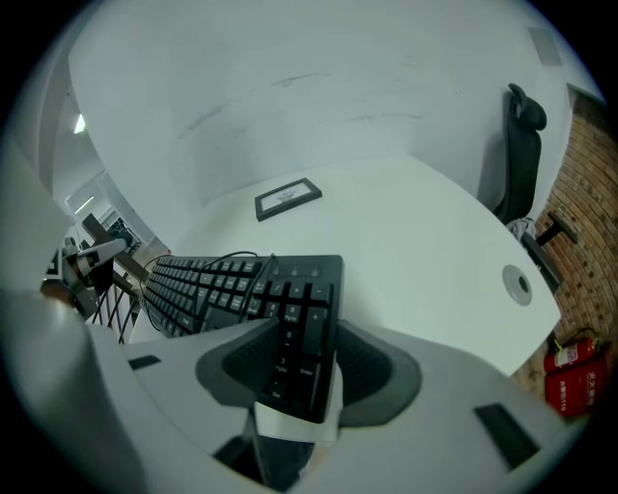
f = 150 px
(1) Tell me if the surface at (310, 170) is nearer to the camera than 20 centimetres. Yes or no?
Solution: no
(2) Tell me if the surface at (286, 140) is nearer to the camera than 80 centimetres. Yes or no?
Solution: yes
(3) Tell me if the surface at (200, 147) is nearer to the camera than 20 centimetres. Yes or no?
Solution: no
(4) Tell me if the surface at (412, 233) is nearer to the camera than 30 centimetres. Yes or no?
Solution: yes
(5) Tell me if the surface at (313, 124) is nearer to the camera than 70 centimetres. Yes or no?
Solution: yes
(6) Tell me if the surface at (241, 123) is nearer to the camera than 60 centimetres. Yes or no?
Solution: yes
